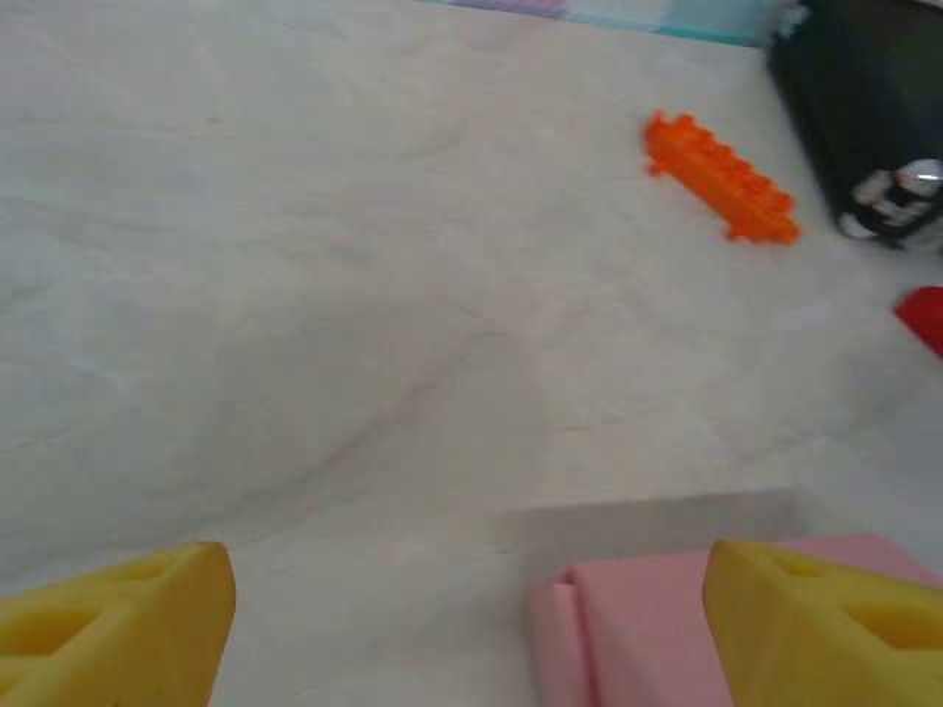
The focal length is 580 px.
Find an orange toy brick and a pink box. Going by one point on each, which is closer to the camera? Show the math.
Orange toy brick: pixel (685, 150), depth ≈ 36.6 cm
Pink box: pixel (624, 639), depth ≈ 18.0 cm
Comparison: 18.0 < 36.6
Closer: pink box
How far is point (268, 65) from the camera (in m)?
0.34
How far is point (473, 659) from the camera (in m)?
0.22
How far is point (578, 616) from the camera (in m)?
0.20
